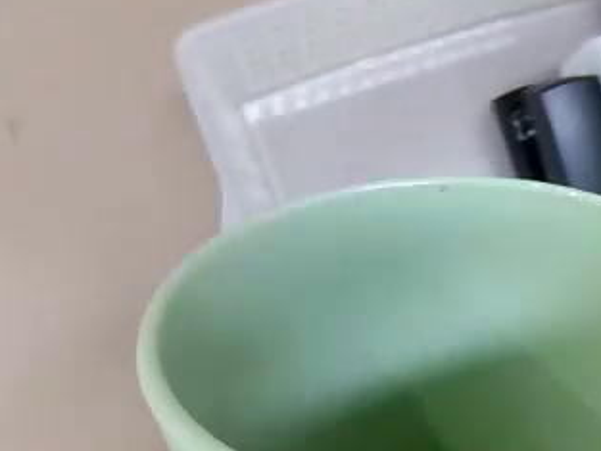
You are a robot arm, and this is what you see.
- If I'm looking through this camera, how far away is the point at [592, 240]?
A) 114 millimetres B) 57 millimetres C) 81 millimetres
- A
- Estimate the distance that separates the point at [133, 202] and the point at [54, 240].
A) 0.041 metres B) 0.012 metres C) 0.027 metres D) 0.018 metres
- A
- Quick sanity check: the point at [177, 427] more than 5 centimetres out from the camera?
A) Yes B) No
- A
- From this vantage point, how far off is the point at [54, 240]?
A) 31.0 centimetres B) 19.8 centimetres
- A
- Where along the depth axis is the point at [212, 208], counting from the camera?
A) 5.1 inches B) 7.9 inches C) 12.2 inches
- C
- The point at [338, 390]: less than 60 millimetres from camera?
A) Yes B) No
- B
